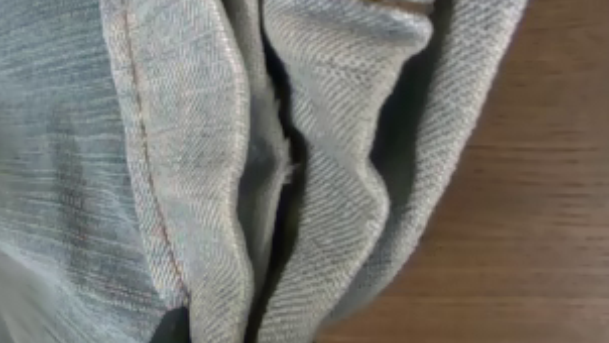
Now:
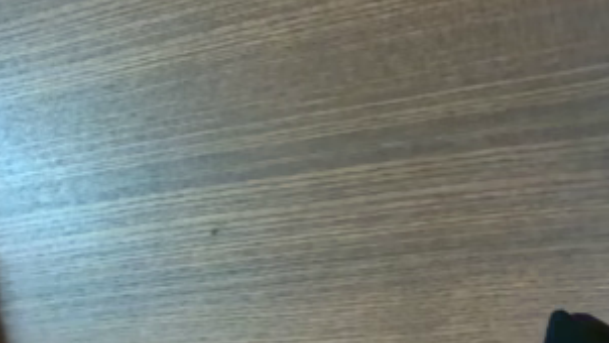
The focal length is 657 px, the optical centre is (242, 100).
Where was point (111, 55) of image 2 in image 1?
out of view
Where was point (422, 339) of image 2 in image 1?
hidden
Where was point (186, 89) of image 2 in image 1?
out of view
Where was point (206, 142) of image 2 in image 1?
out of view
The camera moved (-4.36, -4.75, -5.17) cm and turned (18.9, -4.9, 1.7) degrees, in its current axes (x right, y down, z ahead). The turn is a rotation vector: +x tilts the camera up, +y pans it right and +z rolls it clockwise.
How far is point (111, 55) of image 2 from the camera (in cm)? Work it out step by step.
Match in image 1: out of view, so can't triangulate
Depth by eye ≈ 29.6 cm
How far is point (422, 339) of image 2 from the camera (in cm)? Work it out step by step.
Match in image 1: hidden, so can't triangulate
Depth by eye ≈ 26.1 cm
